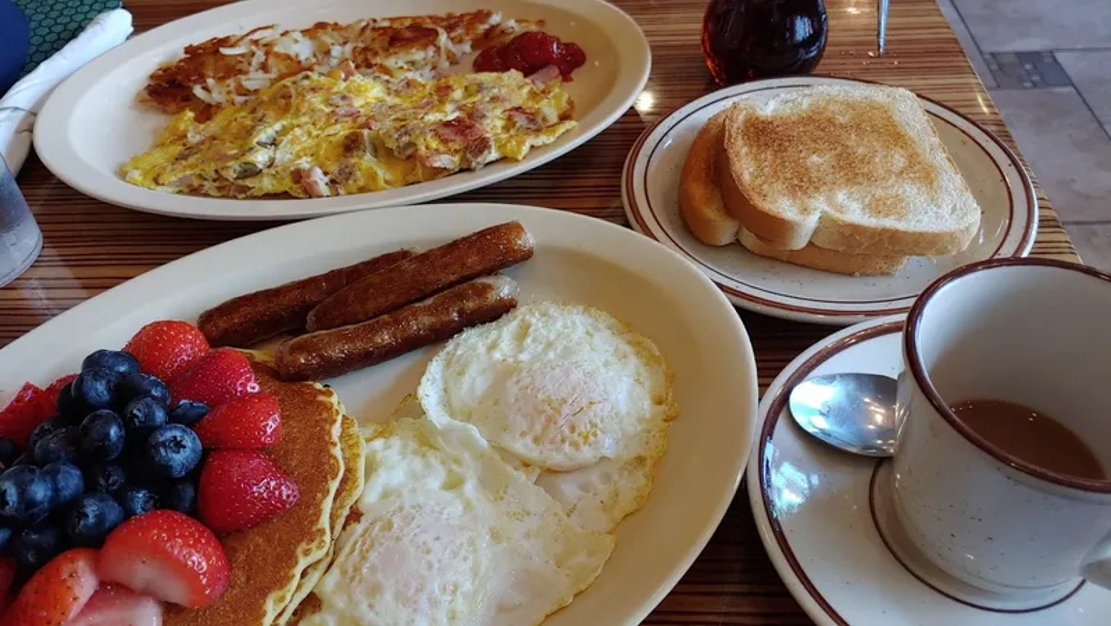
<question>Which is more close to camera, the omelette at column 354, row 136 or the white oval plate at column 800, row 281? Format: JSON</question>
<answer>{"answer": "white oval plate"}</answer>
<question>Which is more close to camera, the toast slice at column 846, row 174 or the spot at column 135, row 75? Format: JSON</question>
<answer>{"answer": "toast slice at column 846, row 174"}</answer>
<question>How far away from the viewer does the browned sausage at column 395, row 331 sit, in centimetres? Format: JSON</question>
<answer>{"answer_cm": 40.8}</answer>
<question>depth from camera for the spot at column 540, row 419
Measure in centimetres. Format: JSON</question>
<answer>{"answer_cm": 37.8}</answer>
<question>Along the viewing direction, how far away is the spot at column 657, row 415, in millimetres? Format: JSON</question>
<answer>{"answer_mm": 385}</answer>
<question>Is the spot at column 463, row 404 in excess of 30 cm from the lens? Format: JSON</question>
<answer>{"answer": true}</answer>
